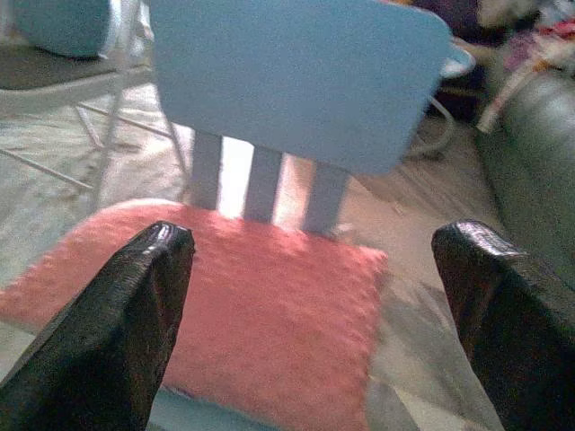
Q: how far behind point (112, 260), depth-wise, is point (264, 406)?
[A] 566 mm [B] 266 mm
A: [B] 266 mm
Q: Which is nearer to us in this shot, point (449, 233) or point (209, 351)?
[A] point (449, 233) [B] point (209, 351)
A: [A] point (449, 233)
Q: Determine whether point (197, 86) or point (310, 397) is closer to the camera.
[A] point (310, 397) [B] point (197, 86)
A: [A] point (310, 397)
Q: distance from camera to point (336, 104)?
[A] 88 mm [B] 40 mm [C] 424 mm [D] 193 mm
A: [C] 424 mm
